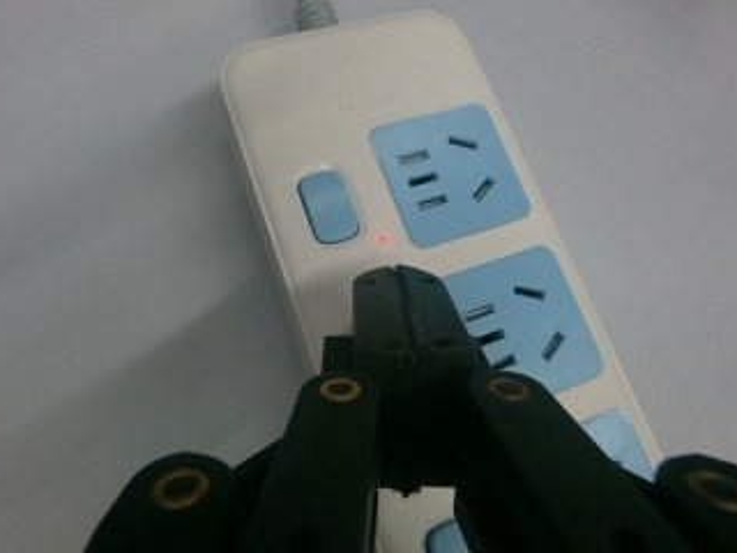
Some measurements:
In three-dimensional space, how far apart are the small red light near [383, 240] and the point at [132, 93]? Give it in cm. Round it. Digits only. 9
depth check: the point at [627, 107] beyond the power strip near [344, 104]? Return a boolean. true
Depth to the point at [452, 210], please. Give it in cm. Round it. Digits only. 12
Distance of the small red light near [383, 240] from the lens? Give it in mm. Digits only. 120
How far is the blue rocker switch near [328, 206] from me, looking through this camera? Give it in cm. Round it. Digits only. 12
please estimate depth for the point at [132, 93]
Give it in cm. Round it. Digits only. 15
